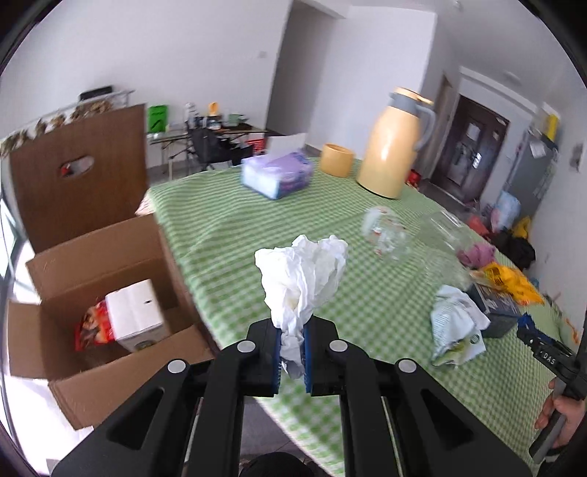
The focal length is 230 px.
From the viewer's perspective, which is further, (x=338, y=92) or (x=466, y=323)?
(x=338, y=92)

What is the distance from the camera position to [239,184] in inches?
18.15

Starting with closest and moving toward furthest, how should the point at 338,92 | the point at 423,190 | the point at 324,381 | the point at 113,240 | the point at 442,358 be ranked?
the point at 324,381 < the point at 442,358 < the point at 113,240 < the point at 338,92 < the point at 423,190

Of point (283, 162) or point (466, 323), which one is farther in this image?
point (283, 162)

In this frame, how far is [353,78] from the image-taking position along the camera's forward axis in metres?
2.420

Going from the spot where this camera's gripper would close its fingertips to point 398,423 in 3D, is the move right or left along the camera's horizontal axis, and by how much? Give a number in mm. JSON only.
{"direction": "right", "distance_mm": 35}

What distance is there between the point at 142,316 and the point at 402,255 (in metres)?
0.417

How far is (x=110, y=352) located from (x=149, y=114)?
2103 millimetres

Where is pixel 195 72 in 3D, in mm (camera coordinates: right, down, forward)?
(-949, -1725, 1592)

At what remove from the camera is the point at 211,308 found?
226 millimetres

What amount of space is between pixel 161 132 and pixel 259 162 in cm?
186.6

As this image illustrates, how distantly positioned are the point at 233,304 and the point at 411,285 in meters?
0.266

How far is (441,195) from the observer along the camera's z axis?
11.437ft

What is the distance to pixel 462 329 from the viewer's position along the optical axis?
20.7cm

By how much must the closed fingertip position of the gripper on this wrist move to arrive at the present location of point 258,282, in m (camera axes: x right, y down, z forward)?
(-0.039, 0.010, 0.138)

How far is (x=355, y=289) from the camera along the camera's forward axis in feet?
0.953

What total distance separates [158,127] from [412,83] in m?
2.850

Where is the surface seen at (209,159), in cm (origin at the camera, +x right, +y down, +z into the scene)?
(-56.0, -59.6, 140.6)

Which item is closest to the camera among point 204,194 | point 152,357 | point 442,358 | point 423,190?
point 442,358

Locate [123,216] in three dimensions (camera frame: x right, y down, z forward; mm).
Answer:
(-414, -74, 444)

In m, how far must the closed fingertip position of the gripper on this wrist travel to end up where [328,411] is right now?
0.124

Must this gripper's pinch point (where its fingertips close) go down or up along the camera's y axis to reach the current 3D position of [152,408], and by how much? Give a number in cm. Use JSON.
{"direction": "down", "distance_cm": 1.7}

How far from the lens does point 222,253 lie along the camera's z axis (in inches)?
11.61

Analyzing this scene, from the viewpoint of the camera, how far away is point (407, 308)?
277 millimetres

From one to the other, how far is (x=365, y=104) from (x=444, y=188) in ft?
8.813

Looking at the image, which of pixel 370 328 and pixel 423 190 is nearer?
pixel 370 328

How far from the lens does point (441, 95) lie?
2.474 metres
